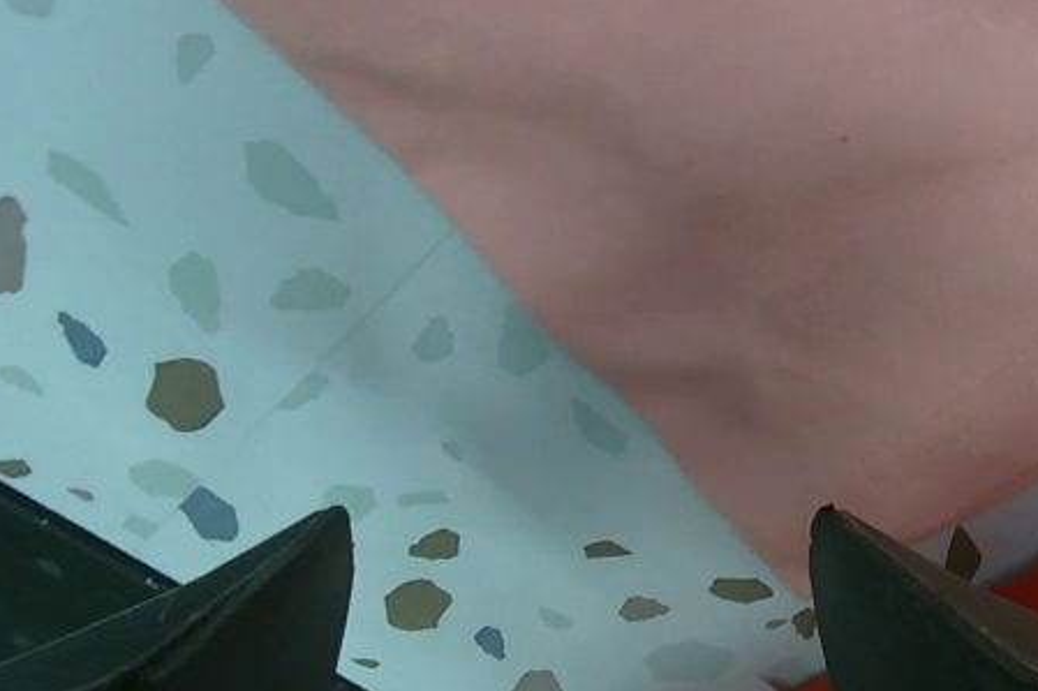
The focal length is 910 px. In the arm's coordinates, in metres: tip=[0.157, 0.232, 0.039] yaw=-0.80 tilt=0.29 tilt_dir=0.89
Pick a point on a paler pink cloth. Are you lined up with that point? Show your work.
Paler pink cloth: at (888, 158)
Where the gripper would land: (585, 418)
Offset right in the image ~ 0.048 m
Offset up in the image ~ 0.052 m
Image right, in the arm's axes = (cos(yaw), sin(yaw)) = (cos(-0.80), sin(-0.80)) = (0.697, -0.717)
Image up, in the arm's axes = (-sin(yaw), cos(yaw)) = (0.717, 0.697)
Move = offset right * image right + offset up * image up = 0.048 * (0.697, -0.717) + 0.052 * (0.717, 0.697) = (0.071, 0.002) m
Goal = tip + move = (0.157, 0.232) + (0.071, 0.002) = (0.228, 0.234) m
Distance to move = sqrt(0.071**2 + 0.002**2) = 0.071 m
Lined up (within 0.02 m)? 0.071 >= 0.02, so no
